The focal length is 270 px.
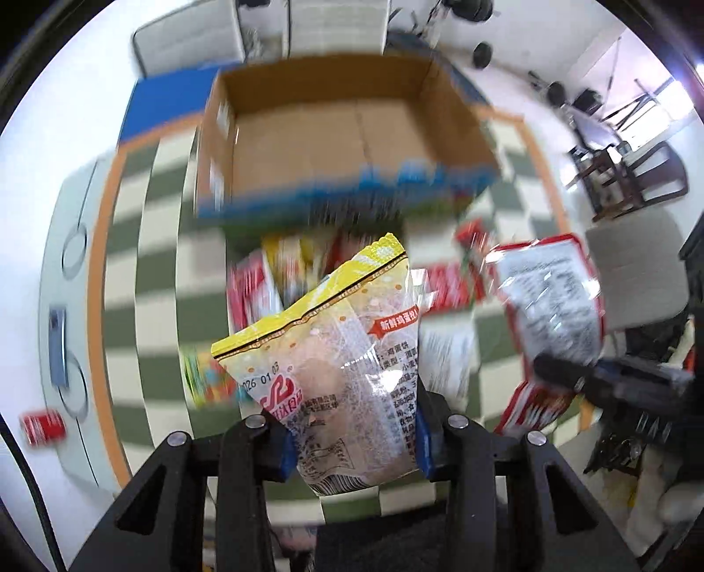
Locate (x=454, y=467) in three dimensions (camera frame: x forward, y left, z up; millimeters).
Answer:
(63, -28, -48)

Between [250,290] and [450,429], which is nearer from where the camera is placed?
[450,429]

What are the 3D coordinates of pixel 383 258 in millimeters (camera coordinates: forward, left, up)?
(90, -10, 13)

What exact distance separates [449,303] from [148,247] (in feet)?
1.364

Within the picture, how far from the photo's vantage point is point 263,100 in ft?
1.017

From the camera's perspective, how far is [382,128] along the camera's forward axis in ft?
1.147

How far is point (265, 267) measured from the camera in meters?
0.299

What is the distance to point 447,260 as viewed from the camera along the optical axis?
1.079 feet

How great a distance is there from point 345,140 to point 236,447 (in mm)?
382

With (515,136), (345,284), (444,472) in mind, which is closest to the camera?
(444,472)

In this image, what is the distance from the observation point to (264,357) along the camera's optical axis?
0.275 ft

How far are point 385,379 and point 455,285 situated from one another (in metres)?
0.269

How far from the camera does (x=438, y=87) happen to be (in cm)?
29.9

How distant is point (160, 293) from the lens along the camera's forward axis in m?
0.296

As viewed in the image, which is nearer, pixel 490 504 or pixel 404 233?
pixel 490 504

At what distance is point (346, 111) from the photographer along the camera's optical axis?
1.145ft

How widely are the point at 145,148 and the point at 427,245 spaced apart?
1.627 feet

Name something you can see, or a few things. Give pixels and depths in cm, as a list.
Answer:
- checked cloth (145,273): 29.5 cm
